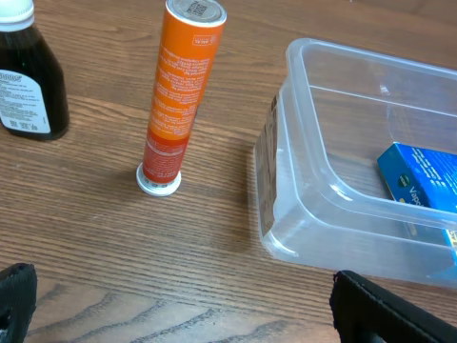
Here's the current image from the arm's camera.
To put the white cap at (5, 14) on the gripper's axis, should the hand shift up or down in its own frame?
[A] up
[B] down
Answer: [A]
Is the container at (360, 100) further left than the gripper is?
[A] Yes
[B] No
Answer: [B]
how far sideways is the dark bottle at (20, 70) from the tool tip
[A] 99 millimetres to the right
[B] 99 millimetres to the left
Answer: [B]
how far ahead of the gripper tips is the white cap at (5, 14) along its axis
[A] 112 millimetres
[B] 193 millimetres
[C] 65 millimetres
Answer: [A]
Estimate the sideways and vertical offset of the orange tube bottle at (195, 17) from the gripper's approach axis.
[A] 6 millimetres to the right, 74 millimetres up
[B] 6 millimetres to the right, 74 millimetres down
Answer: [A]
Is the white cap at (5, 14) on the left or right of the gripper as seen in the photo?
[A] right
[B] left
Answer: [B]
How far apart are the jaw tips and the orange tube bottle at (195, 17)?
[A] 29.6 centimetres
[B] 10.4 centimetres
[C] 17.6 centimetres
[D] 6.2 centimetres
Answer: [B]
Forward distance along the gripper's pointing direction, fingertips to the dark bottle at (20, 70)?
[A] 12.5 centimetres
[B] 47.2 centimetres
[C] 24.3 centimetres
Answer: [A]
